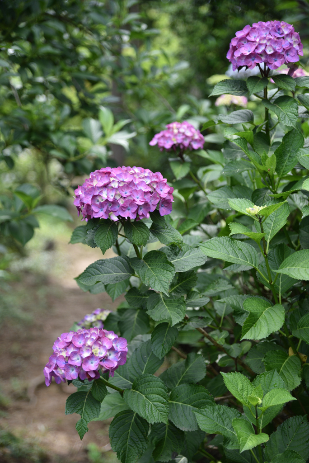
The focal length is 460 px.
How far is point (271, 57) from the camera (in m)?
0.89
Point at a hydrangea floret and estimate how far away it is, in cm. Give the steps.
Pixel: (123, 193)
Opposite edges: (76, 196), (173, 191)
Span in pixels = √((173 − 76)² + (196 − 191)²) = 97 px
Physical span ≈ 16.4 cm
Distance = focal length × physical span ÷ span in pixels = 460 × 16.4 ÷ 97 = 77.8 cm
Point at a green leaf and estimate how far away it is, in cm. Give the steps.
Pixel: (231, 251)
Opposite edges: (198, 244), (258, 258)
Span in pixels = √((258 − 198)² + (258 − 244)²) = 62 px
Physical span ≈ 10.7 cm
Distance = focal length × physical span ÷ span in pixels = 460 × 10.7 ÷ 62 = 79.4 cm
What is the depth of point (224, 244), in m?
0.81
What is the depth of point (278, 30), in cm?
90.2
